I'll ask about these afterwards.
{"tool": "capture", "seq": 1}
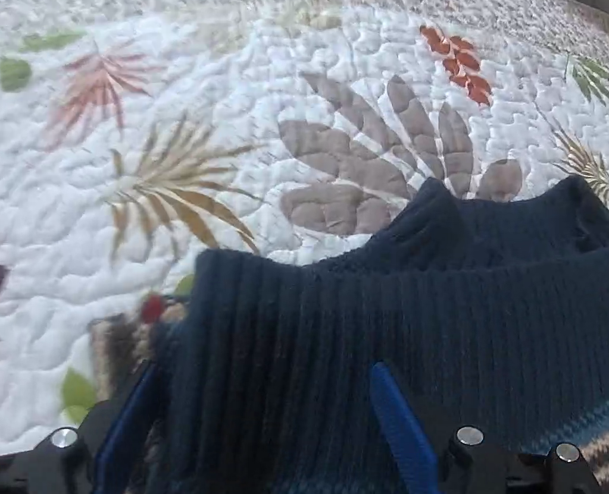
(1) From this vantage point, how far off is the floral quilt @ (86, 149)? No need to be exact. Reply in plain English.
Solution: It's 180 millimeters away.
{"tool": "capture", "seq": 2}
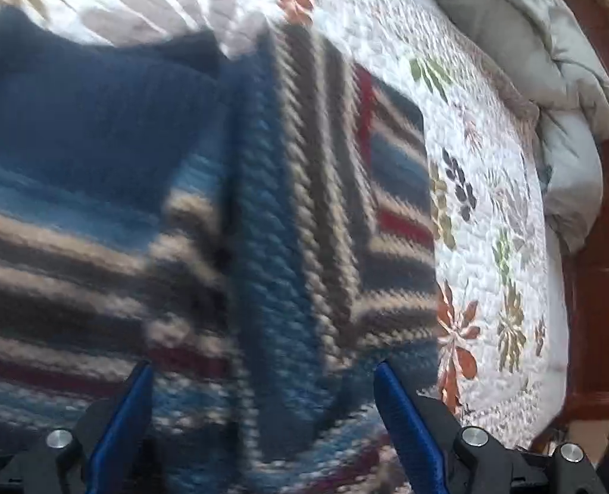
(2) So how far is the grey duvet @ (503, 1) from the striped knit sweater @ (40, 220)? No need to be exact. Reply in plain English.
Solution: Roughly 834 millimeters in a straight line.
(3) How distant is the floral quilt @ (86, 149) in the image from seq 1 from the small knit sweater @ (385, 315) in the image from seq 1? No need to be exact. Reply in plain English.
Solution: 182 millimeters or so.
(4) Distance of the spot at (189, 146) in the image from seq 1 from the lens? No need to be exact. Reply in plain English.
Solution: Roughly 189 millimeters.
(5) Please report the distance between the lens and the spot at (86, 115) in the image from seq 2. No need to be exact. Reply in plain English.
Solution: Roughly 129 millimeters.
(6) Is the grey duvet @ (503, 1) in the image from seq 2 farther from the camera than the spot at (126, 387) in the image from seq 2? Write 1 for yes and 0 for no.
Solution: 1
